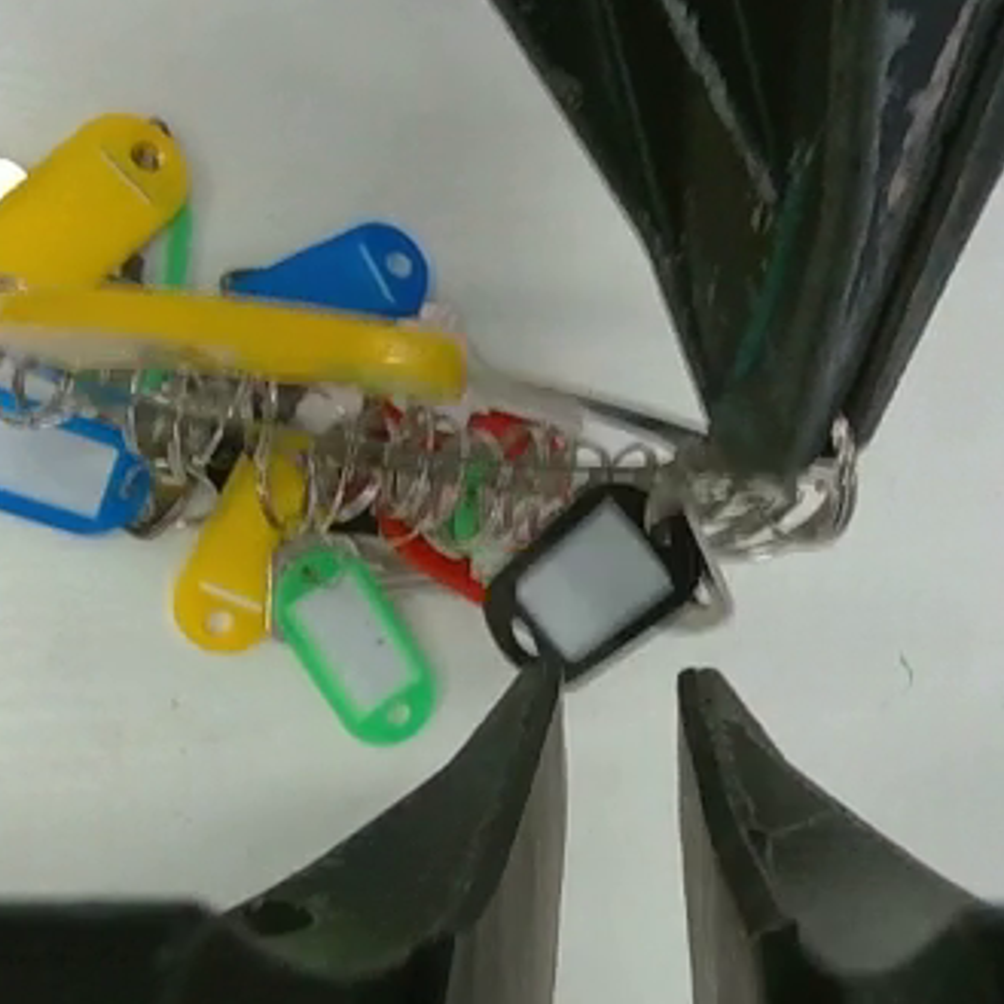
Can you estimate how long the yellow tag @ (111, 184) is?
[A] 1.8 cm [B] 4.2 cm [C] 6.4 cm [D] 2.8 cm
B
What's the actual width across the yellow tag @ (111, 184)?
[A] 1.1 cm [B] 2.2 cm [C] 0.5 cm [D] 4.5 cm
B
